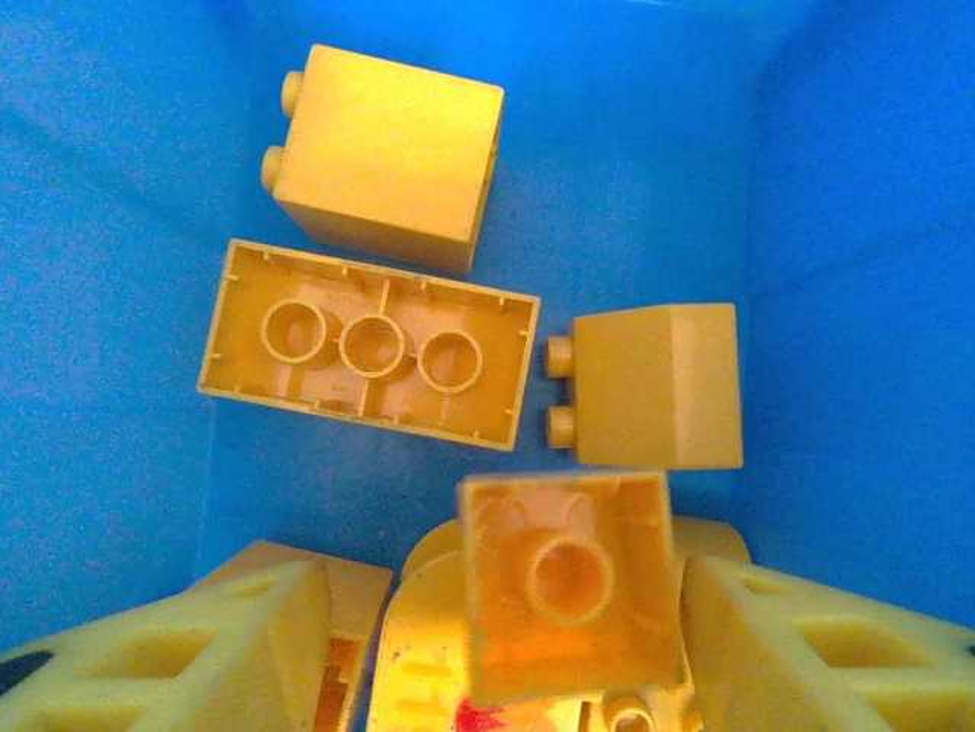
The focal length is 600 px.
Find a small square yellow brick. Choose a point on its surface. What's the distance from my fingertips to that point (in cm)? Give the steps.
Where the fingertips would meet: pixel (503, 592), depth: about 9.3 cm
Small square yellow brick: pixel (567, 587), depth: about 8.1 cm
Ahead = object depth - fingertip depth = 8.1 - 9.3 = -1.2 cm
Right of the fingertips: about 0.9 cm
Down from the fingertips: about -0.5 cm
Straight-line distance = sqrt(ahead^2 + right^2 + down^2) = sqrt((-1.2)^2 + 0.9^2 + (-0.5)^2) = 1.6 cm
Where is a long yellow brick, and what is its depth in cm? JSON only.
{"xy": [369, 343], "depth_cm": 12.7}
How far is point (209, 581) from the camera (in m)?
0.112
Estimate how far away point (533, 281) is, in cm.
14.6
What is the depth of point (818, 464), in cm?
10.9
